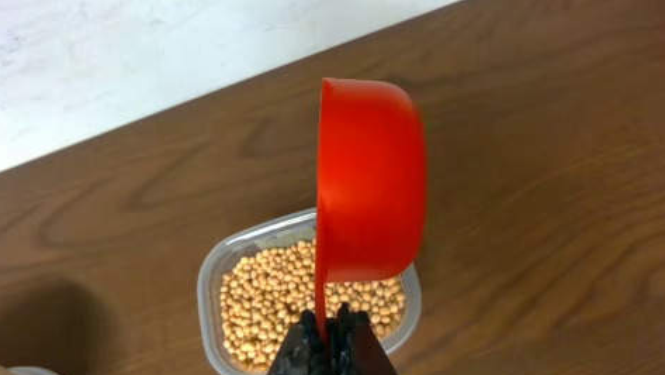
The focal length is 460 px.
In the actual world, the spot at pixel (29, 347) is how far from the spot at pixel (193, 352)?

17.1 centimeters.

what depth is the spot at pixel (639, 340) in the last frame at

34.5 centimeters.

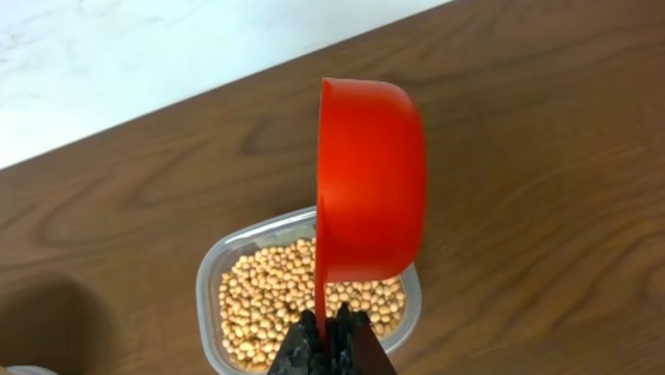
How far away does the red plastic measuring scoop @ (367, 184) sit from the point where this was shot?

9.2 centimeters.

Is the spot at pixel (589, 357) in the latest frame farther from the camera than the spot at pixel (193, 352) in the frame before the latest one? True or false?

False.

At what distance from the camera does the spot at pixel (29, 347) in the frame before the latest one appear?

42.2 centimeters.

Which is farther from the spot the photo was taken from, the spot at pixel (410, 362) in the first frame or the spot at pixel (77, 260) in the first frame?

The spot at pixel (77, 260) in the first frame.

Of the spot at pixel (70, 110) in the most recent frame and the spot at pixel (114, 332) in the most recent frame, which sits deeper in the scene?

The spot at pixel (70, 110) in the most recent frame.

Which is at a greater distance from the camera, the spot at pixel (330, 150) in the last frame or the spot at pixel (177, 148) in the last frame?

The spot at pixel (177, 148) in the last frame.

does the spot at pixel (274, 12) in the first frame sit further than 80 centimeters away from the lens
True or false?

False.

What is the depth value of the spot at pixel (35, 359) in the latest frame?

41.4 centimeters.

